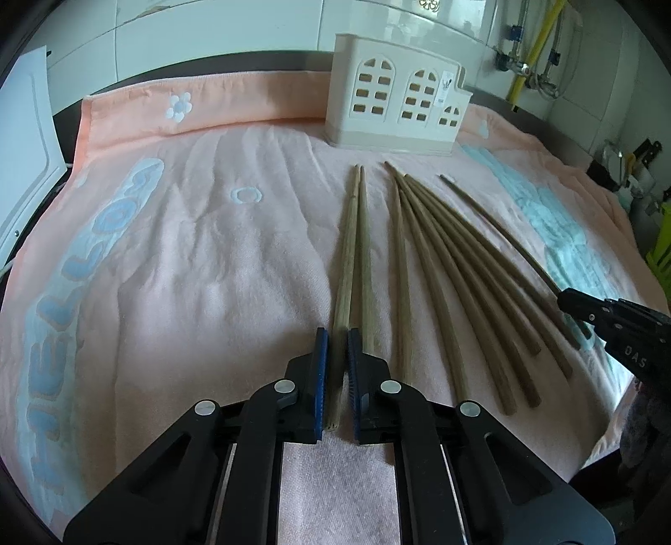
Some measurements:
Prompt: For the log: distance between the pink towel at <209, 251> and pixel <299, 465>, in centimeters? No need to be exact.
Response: 14

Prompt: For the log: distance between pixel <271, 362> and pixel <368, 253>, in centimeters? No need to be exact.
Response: 9

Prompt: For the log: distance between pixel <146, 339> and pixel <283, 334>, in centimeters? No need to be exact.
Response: 8

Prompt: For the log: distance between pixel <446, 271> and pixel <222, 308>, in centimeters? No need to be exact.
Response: 15

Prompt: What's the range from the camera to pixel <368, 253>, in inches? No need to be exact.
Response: 7

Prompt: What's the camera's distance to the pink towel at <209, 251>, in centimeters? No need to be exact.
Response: 15

